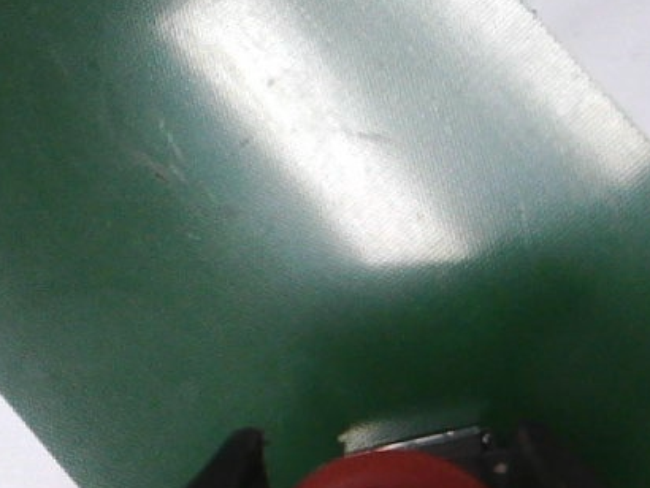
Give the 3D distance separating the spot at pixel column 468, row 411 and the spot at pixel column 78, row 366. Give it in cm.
Around 9 centimeters.
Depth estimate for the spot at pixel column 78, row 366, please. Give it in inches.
About 7 inches.
